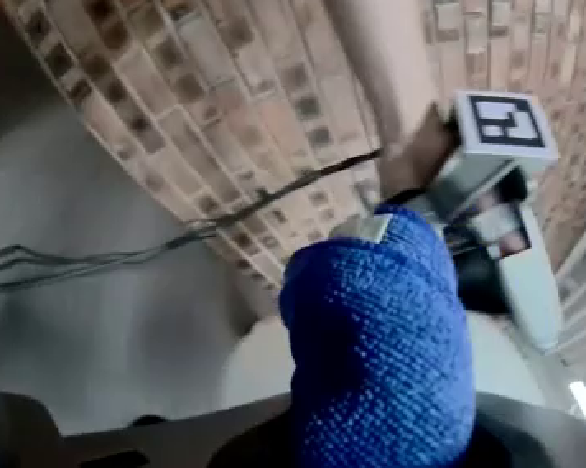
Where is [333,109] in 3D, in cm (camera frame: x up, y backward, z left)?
(25.0, -47.7, -7.0)

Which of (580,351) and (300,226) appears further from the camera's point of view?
(580,351)

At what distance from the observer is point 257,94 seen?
45.6 cm

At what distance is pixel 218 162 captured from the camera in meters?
0.55

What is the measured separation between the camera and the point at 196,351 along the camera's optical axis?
0.38 meters

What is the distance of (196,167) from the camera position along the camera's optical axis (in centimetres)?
55.2

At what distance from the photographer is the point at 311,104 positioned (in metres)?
0.47

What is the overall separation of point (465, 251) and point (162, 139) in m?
0.56

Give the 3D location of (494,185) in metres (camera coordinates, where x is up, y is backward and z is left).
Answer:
(0.036, -0.124, -0.126)

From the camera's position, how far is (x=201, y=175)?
568 mm

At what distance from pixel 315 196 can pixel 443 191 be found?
501mm

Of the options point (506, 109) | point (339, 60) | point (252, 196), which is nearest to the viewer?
point (506, 109)

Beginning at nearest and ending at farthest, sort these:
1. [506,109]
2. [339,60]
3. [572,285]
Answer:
[506,109]
[339,60]
[572,285]

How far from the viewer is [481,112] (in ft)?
0.42

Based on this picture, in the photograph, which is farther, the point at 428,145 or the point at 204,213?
the point at 204,213

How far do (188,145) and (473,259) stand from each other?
544 millimetres

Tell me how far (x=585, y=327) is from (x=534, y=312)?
8.322 ft

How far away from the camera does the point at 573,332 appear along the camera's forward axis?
1206 mm

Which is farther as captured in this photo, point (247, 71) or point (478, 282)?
point (247, 71)

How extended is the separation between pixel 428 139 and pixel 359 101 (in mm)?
363

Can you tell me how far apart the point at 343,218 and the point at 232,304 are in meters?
0.36

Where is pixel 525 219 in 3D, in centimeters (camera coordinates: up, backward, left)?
(1.3, -11.1, -14.4)

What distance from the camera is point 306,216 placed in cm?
67.5
